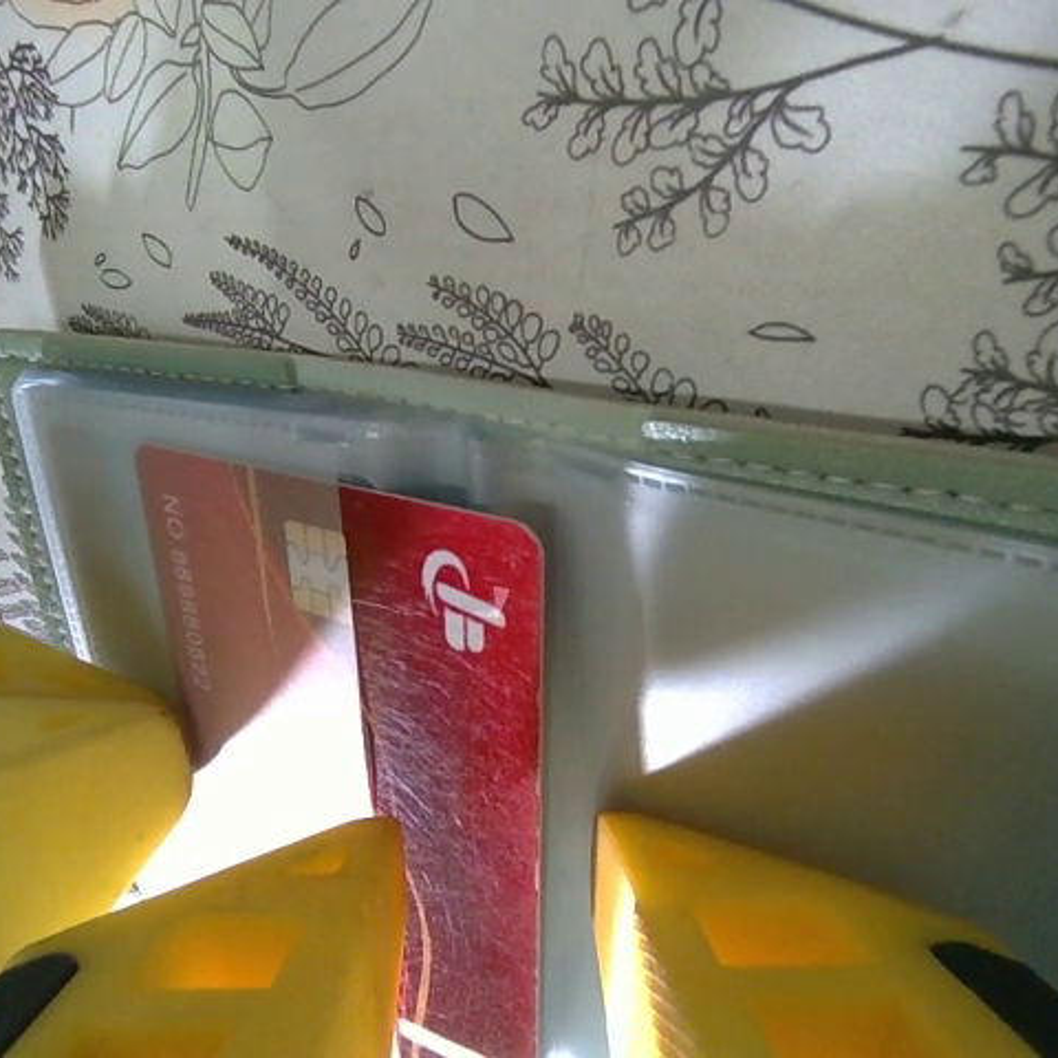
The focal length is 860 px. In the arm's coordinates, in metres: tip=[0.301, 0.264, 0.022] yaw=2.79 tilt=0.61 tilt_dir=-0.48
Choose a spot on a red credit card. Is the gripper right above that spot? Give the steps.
Red credit card: pixel (322, 578)
Where the gripper would land: (516, 839)
Gap right in the image ≈ -0.024 m
Gap up in the image ≈ 0.027 m
Image right, in the arm's axes = (cos(yaw), sin(yaw)) = (cos(2.79), sin(2.79)) = (-0.939, 0.344)
Image up, in the arm's axes = (-sin(yaw), cos(yaw)) = (-0.344, -0.939)
Move = gap right × image right + gap up × image up = -0.024 × (-0.939, 0.344) + 0.027 × (-0.344, -0.939) = (0.013, -0.034) m
New position = tip + move = (0.301, 0.264) + (0.013, -0.034) = (0.314, 0.230) m
Length of the move = √(0.013² + (-0.034)²) = 0.036 m
Lined up (within 0.02 m)? 0.036 ≥ 0.02, so no
